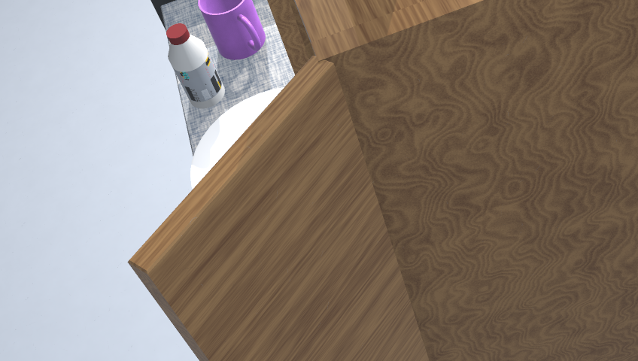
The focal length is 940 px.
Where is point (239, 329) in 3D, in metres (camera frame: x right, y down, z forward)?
(-0.043, 0.081, 0.512)

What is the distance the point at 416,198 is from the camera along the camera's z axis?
0.596 m

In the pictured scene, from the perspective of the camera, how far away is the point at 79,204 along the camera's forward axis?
2565mm

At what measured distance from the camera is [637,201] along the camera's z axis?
0.663 metres

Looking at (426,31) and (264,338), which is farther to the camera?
(264,338)

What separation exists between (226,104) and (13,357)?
122.1 centimetres

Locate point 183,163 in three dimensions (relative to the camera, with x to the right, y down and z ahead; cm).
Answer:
(-36.9, -4.6, 256.6)

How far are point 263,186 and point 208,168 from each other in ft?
2.754

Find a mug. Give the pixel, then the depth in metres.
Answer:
(233, 27), 1.402 metres

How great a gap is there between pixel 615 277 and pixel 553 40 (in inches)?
10.91

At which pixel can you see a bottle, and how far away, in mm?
(194,68), 1341 mm

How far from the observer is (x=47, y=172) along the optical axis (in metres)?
2.671

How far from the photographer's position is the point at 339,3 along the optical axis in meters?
0.514

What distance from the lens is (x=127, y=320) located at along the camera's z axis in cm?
229.2

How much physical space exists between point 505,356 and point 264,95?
680 millimetres

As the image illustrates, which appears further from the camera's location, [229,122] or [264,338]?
[229,122]

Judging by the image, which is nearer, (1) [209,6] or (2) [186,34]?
(2) [186,34]

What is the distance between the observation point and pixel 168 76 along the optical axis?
2.797 m

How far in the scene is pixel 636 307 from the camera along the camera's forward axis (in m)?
0.779
